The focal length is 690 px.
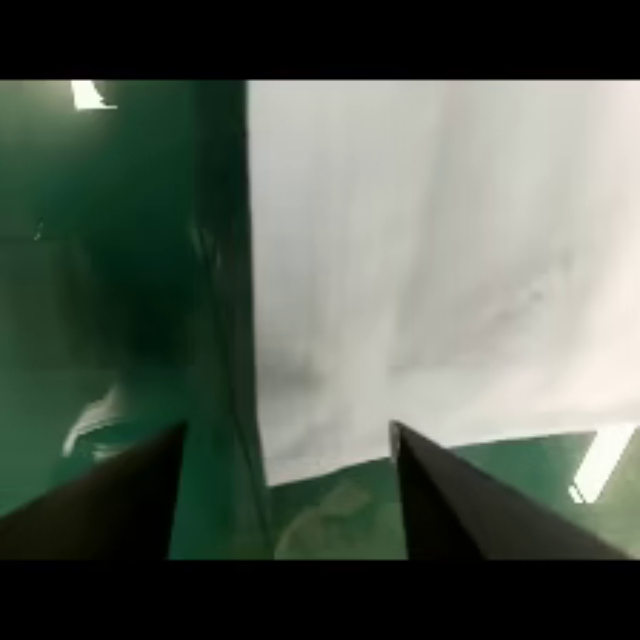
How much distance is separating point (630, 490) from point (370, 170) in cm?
14.4

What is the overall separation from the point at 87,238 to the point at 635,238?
0.398 ft

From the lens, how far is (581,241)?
0.16 metres

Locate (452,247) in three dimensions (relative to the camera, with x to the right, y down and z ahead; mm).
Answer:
(34, -19, 152)

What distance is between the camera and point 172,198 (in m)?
0.14

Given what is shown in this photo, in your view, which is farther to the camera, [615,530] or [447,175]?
[615,530]

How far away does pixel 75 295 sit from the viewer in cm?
14.6

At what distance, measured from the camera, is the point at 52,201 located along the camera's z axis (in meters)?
0.13

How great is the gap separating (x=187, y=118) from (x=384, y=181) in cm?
4.1

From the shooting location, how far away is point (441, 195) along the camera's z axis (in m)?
0.14

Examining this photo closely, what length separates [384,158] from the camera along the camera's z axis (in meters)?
0.14

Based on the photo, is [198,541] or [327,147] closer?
[327,147]

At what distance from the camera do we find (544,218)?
0.495ft

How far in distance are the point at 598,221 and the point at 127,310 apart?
106 millimetres

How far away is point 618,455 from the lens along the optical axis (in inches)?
8.06

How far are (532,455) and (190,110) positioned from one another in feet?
0.45

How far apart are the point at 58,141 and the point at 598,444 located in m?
0.17

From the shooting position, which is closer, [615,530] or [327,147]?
[327,147]

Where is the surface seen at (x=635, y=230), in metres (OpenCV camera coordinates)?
(0.077, -0.023, 0.156)

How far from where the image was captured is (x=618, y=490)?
0.704 ft

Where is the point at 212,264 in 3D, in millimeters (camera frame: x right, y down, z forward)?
(-18, -14, 146)
